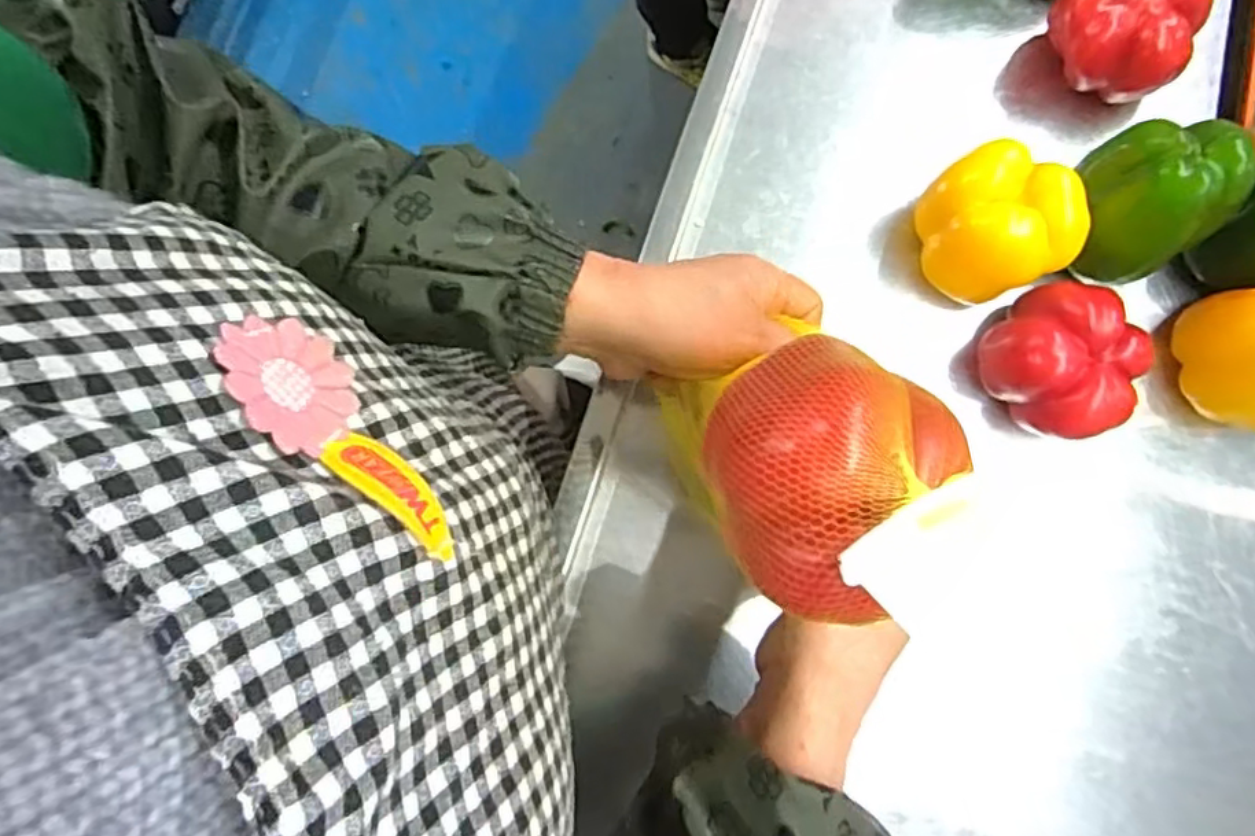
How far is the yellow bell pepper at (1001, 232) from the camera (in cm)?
48.3
